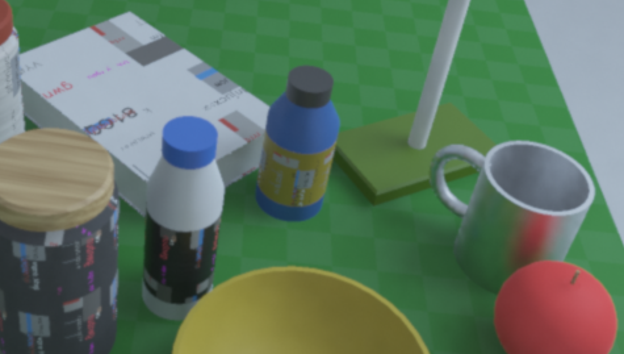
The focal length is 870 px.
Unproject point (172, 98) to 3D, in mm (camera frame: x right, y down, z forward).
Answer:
(-104, -59, 640)

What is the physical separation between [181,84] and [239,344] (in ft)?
0.748

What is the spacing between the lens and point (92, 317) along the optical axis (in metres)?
0.458

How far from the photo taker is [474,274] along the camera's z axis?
23.27 inches

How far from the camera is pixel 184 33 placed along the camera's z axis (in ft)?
2.515

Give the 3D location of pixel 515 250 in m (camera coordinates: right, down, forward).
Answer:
(0.129, 0.046, 0.562)

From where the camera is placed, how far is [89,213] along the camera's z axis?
411 mm

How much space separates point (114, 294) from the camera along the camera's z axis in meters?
0.475

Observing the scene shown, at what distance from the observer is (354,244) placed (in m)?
0.604

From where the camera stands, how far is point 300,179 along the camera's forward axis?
0.584 m

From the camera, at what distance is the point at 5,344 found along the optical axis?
0.466 meters

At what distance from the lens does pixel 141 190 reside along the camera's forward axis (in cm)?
58.1

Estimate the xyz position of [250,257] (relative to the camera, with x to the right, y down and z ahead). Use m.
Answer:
(-0.041, 0.053, 0.579)
